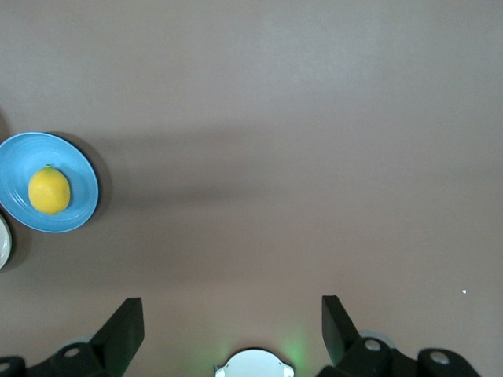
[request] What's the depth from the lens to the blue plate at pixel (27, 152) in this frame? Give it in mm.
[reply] 563 mm.
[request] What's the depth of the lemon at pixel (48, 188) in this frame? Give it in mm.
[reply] 533 mm.
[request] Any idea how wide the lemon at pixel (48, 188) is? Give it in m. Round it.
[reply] 0.08 m.
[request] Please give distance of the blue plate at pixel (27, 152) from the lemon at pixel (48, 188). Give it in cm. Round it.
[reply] 9 cm.
